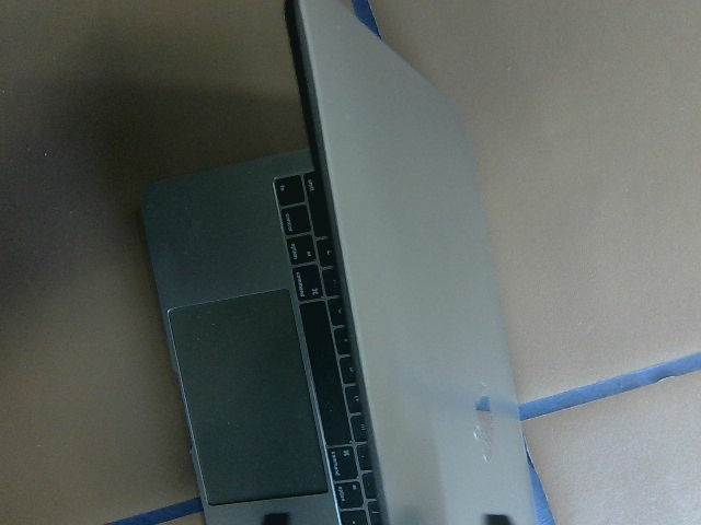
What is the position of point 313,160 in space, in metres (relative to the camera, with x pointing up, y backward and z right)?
(0.024, -0.116, -0.008)

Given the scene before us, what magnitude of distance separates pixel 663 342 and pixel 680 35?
0.180 metres

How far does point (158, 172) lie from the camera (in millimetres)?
342

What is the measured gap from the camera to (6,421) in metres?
0.373

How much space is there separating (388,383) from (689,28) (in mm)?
299

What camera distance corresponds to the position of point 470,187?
0.281 m

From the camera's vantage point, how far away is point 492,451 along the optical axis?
0.228 meters

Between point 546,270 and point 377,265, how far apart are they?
0.211 metres

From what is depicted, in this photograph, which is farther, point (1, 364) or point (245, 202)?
point (1, 364)

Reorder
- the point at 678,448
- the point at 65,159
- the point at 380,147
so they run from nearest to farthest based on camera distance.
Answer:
1. the point at 380,147
2. the point at 678,448
3. the point at 65,159

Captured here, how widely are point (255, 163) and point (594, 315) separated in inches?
9.03

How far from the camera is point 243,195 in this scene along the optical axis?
0.326m

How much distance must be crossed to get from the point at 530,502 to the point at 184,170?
0.991 ft

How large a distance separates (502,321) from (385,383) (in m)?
0.201

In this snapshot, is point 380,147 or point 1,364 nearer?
point 380,147

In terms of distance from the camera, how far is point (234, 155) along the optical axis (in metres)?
0.335

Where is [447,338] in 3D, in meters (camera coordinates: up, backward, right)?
(-0.027, -0.187, 0.035)

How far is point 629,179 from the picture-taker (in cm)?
30.2

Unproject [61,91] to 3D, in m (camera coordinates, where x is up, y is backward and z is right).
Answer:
(0.120, -0.350, -0.199)

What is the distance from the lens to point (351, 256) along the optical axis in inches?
4.69

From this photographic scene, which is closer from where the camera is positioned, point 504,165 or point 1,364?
point 504,165

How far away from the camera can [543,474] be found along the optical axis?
319 millimetres

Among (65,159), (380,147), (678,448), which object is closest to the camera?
(380,147)
